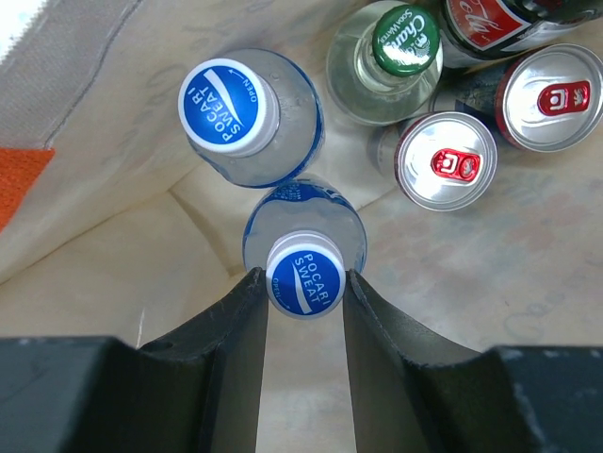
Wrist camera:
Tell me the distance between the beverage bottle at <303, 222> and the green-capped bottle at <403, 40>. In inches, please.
approximately 3.4in
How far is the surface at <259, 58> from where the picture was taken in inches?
approximately 5.9in
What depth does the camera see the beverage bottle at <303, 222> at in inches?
approximately 6.6in
